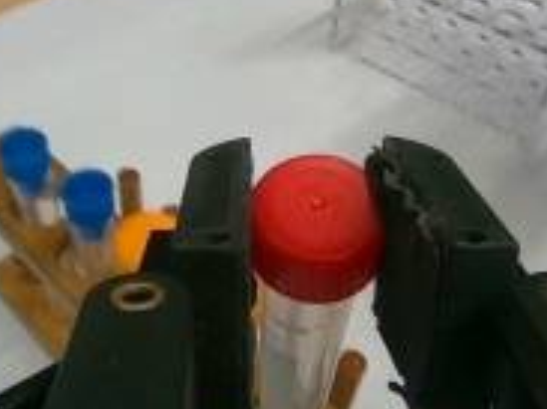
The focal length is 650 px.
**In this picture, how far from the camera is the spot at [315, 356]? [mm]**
Roughly 111 millimeters.

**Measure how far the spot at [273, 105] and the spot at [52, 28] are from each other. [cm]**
They're about 18.1 centimeters apart.

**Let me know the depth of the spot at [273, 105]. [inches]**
Somewhere near 16.5 inches.

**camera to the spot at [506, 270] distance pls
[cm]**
Roughly 7.2 centimeters.

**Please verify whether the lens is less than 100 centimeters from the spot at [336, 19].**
yes

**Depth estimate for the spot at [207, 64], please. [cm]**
44.5 centimeters.

